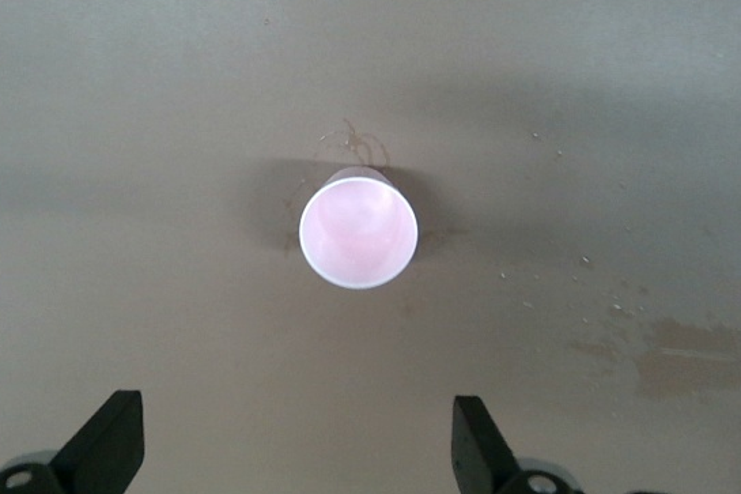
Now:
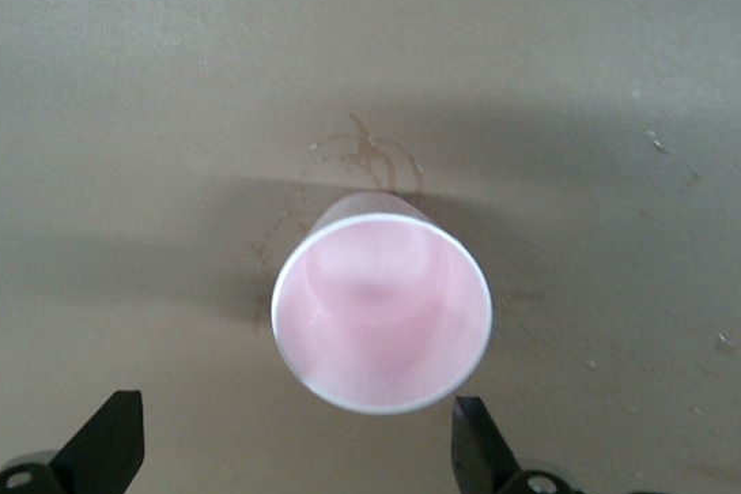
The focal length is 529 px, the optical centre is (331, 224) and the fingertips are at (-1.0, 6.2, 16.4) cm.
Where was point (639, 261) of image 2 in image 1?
[528, 208]
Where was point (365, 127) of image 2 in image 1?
[353, 126]
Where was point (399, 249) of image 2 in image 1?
[373, 200]
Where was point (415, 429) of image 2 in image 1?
[387, 315]
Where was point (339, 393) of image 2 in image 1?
[337, 278]
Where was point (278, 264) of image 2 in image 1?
[300, 211]
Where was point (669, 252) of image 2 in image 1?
[546, 202]
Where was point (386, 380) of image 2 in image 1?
[363, 272]
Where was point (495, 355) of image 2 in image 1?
[438, 270]
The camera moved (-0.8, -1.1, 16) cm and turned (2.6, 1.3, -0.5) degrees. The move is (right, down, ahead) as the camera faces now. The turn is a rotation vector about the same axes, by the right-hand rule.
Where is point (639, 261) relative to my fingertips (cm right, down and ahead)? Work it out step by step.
In image 1: (528, 208)
Lens distortion: small
Without the rotation = (528, 208) rotated by (-2.6, -1.3, 0.5) degrees = (514, 234)
Parallax in x = 514 − 639 = -125 px
Pixels from centre = 514 − 331 = 183 px
Depth = (focal length × move right − pixels from centre × move ahead) ÷ parallax = (529 × (-0.8) − 183 × 16) ÷ (-125) = (-423.2 − 2928) ÷ (-125) = -3351.2 ÷ (-125) = 26.8 cm
Right of the camera ≈ 15.8 cm
Down from the camera ≈ 1.9 cm
From the fingertips = (right, down, depth) − fingertips = (15.8, 1.9, 26.8) − (-1.0, 6.2, 16.4) = (16.8, -4.3, 10.4) cm
Between the fingers? no
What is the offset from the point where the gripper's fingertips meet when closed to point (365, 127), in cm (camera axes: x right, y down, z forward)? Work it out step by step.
In image 1: (353, 126)
Lens distortion: small
Without the rotation = (353, 126) rotated by (-2.6, -1.3, 0.5) degrees = (342, 151)
Parallax in y = 151 − 127 = 24 px
Pixels from centre = 151 − 224 = -73 px
Depth = (focal length × move down − pixels from centre × move ahead) ÷ parallax = (529 × (-1.1) − (-73) × 16) ÷ 24 = (-581.9 − (-1168)) ÷ 24 = 586.1 ÷ 24 = 24.4 cm
Right of the camera = (x − centre x) × depth ÷ focal length = (365 − 331) × 24.4 ÷ 529 = 1.6 cm
Down from the camera = (y − centre y) × depth ÷ focal length = (127 − 224) × 24.4 ÷ 529 = -4.5 cm
From the fingertips = (right, down, depth) − fingertips = (1.6, -4.5, 24.4) − (-1.0, 6.2, 16.4) = (2.6, -10.7, 8.0) cm
Between the fingers? no
